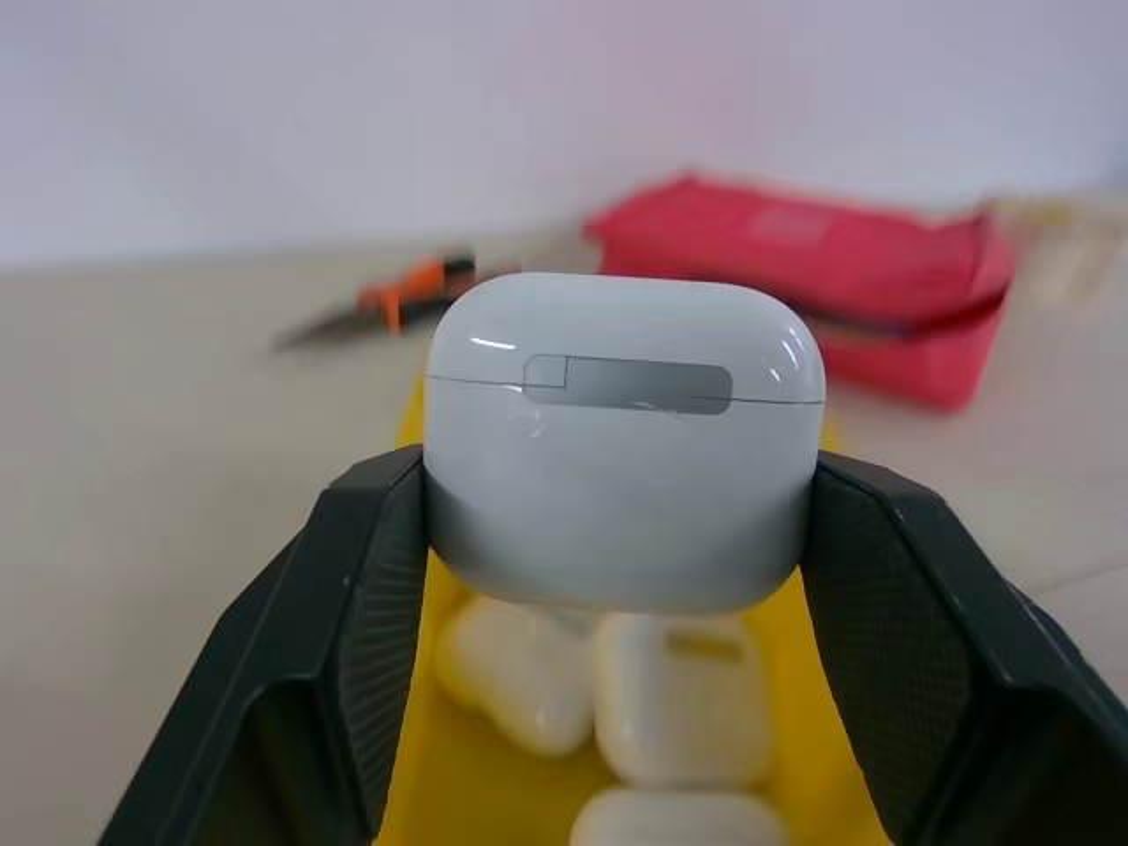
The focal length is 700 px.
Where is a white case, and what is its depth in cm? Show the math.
Pixel: (621, 448)
Endpoints: (427, 432), (815, 456)
Apparent span = √((815 - 427)² + (456 - 432)²) = 389 px
True span ≈ 4.8 cm
Depth = focal length × true span / apparent span = 700 × 4.8 / 389 = 8.6 cm
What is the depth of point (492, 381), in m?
0.09
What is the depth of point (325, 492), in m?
0.08
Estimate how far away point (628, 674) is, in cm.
16.9
